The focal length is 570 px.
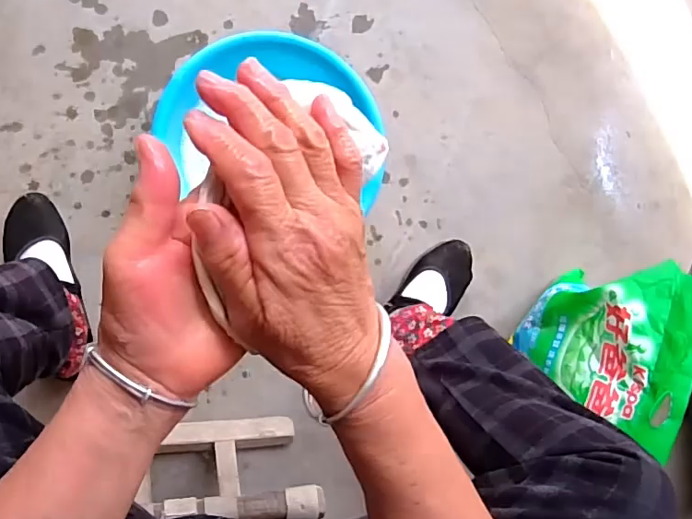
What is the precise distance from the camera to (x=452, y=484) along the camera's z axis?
29.5cm

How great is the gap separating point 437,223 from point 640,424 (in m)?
0.380

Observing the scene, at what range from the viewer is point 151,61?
663 mm

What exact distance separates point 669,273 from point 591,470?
0.333m

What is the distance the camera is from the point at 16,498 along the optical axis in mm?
237

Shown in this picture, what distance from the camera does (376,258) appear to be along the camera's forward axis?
762 millimetres

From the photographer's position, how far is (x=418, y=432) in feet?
0.929

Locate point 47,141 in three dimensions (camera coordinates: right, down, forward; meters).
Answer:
(-0.363, -0.154, 0.627)

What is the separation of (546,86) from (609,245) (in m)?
0.271

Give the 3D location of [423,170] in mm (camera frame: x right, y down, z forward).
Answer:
(108, -120, 772)

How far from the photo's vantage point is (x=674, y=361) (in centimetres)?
55.0

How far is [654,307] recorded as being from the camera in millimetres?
596

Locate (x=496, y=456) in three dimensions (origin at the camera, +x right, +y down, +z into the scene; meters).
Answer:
(0.136, 0.165, 0.463)

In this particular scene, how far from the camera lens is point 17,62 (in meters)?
0.611

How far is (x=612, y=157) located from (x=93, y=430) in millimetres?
893

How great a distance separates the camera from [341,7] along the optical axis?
2.418 ft

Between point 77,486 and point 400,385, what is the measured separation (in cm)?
16.9

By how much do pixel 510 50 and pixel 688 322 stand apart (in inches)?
18.62
